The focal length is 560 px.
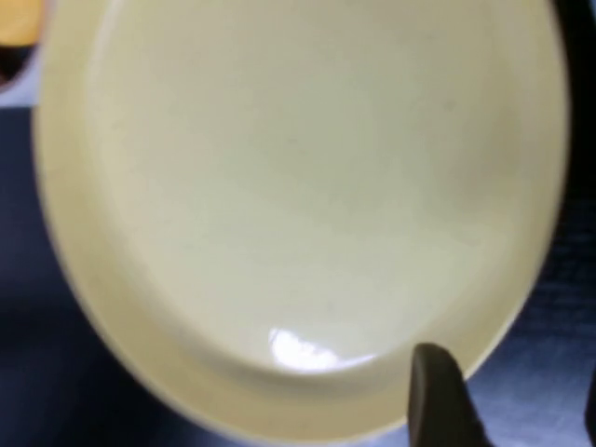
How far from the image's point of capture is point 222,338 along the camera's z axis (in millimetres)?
222

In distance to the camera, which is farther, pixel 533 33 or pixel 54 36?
pixel 54 36

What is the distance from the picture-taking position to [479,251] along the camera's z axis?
168 mm

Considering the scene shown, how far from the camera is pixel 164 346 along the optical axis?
8.98 inches

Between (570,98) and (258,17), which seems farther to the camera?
(258,17)

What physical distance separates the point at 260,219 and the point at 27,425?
0.609 ft

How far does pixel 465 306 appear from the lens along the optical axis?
0.562 ft

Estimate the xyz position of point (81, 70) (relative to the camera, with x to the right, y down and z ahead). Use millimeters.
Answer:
(-87, -67, 230)

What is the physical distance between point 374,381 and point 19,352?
194 millimetres

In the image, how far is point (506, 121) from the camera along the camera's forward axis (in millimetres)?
159

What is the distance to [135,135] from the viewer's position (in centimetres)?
22.6

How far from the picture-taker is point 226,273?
21.6cm

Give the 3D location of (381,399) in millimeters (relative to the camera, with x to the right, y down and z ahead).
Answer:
(28, 53, 185)

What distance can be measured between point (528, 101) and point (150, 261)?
155mm

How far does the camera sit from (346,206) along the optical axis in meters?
0.188

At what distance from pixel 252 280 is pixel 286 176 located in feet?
0.137

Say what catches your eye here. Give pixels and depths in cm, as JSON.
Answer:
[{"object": "plate", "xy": [298, 206], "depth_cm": 19.7}]
